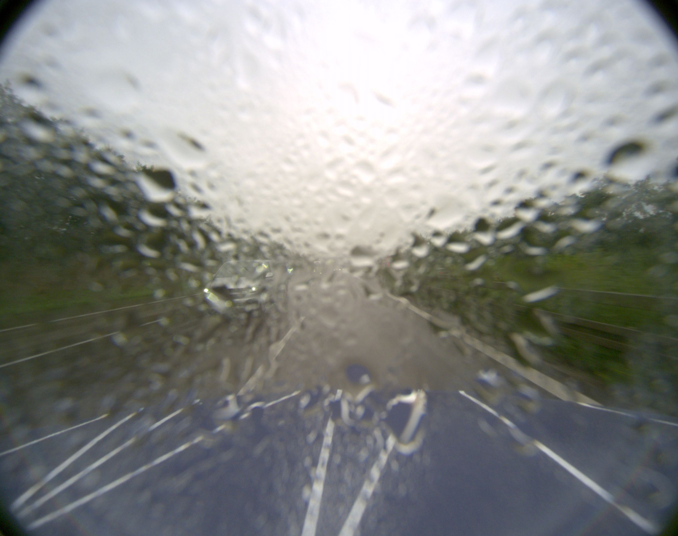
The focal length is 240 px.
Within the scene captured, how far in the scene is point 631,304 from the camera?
341cm

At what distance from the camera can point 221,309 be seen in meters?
7.48

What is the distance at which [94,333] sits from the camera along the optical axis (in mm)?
6849

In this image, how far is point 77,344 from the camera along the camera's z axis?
18.8ft

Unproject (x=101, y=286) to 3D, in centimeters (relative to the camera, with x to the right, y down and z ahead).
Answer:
(-1684, 112, 1675)

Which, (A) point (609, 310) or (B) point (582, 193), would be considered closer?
(A) point (609, 310)

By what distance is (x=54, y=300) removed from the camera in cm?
1349

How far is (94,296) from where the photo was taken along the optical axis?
50.7 feet

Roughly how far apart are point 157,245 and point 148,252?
120 centimetres

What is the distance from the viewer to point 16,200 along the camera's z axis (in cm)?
1539

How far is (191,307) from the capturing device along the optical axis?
11152mm

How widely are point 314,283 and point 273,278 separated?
1222 centimetres

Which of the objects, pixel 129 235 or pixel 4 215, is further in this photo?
pixel 129 235

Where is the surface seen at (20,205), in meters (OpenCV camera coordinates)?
(-20.51, -4.16, 15.27)

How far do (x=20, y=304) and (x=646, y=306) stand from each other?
72.9 feet

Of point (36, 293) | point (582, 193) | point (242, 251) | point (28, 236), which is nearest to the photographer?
point (36, 293)

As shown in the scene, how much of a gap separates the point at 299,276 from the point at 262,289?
11615 millimetres

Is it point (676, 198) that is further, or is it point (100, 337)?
point (676, 198)

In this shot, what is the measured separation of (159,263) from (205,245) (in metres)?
10.6

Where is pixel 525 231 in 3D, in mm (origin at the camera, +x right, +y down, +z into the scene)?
(29245, -6118, 37574)

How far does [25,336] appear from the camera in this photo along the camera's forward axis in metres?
6.80

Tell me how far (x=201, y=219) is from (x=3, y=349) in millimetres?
30615

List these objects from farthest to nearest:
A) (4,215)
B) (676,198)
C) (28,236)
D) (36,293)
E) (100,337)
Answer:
(676,198), (28,236), (4,215), (36,293), (100,337)
